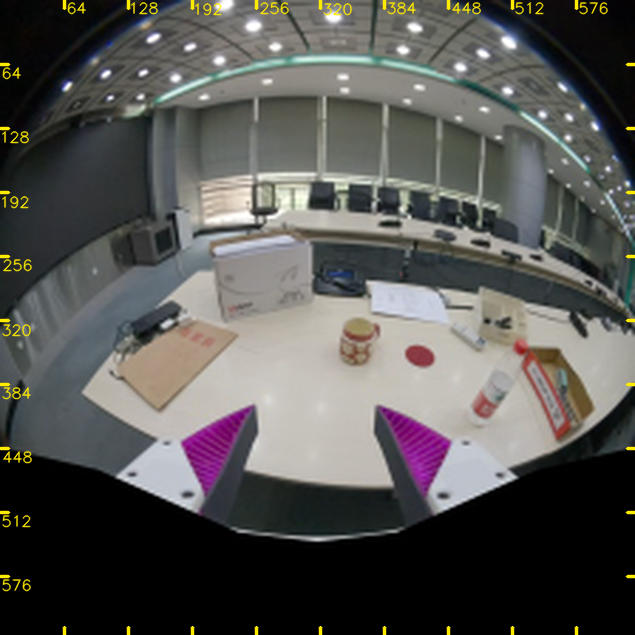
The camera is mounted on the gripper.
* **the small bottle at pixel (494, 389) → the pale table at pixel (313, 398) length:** 0.39 meters.
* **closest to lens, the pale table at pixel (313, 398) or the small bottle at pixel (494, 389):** The small bottle.
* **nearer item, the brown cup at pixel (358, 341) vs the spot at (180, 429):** The spot at (180, 429).
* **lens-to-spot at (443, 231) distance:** 1.94 meters.
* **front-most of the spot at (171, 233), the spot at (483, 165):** The spot at (171, 233).
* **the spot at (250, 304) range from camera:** 0.77 meters.
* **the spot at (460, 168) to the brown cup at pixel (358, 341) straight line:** 5.99 meters.
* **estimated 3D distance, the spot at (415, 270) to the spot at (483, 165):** 4.67 meters.
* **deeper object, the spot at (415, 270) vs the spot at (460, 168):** The spot at (460, 168).
